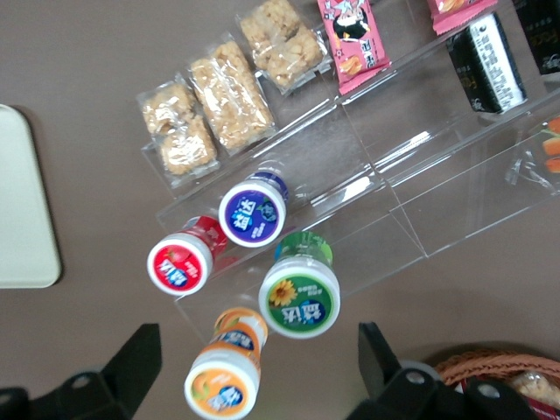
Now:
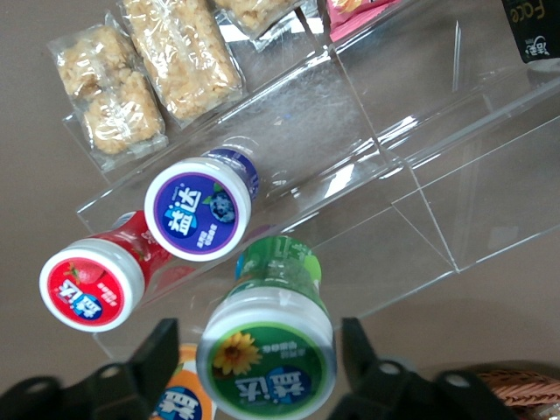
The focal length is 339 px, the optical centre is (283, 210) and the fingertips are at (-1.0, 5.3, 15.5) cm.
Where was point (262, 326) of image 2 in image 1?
[297, 276]
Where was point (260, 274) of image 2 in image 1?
[293, 252]
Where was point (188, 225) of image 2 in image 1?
[246, 223]
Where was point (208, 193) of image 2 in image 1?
[260, 203]
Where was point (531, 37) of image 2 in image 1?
[473, 97]
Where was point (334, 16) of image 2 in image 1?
[342, 77]
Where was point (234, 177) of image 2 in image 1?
[275, 192]
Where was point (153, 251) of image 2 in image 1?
[216, 243]
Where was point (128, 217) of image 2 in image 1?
[195, 220]
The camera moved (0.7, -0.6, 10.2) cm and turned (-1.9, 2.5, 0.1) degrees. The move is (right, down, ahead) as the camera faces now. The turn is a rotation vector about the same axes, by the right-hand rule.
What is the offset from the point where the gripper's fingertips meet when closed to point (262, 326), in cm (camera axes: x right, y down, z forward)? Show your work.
In image 1: (297, 276)
Lens distortion: small
Without the rotation = (297, 276) rotated by (1.9, -2.5, -0.1) degrees = (282, 264)
Parallax in y = 264 - 326 = -62 px
Pixels from centre = 264 - 210 = 54 px
Depth = (focal length * move down - pixels from centre * move ahead) / parallax = (339 * (-0.6) - 54 * 10.2) / (-62) = (-203.4 - 550.8) / (-62) = -754.2 / (-62) = 12.2 cm
Right of the camera = (x - centre x) * depth / focal length = (262 - 283) * 12.2 / 339 = -0.8 cm
Down from the camera = (y - centre y) * depth / focal length = (326 - 210) * 12.2 / 339 = 4.2 cm
From the fingertips = (right, down, depth) - fingertips = (-0.8, 4.2, 12.2) - (-1.0, 5.3, 15.5) = (0.2, -1.1, -3.3) cm
Between the fingers? maybe
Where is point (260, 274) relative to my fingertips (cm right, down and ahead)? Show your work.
In image 1: (293, 252)
Lens distortion: small
Without the rotation = (293, 252) rotated by (1.9, -2.5, -0.1) degrees = (278, 241)
Parallax in y = 241 - 274 = -33 px
Pixels from centre = 241 - 210 = 31 px
Depth = (focal length * move down - pixels from centre * move ahead) / parallax = (339 * (-0.6) - 31 * 10.2) / (-33) = (-203.4 - 316.2) / (-33) = -519.6 / (-33) = 15.7 cm
Right of the camera = (x - centre x) * depth / focal length = (260 - 283) * 15.7 / 339 = -1.1 cm
Down from the camera = (y - centre y) * depth / focal length = (274 - 210) * 15.7 / 339 = 3.0 cm
From the fingertips = (right, down, depth) - fingertips = (-1.1, 3.0, 15.7) - (-1.0, 5.3, 15.5) = (-0.1, -2.3, 0.2) cm
Between the fingers? no
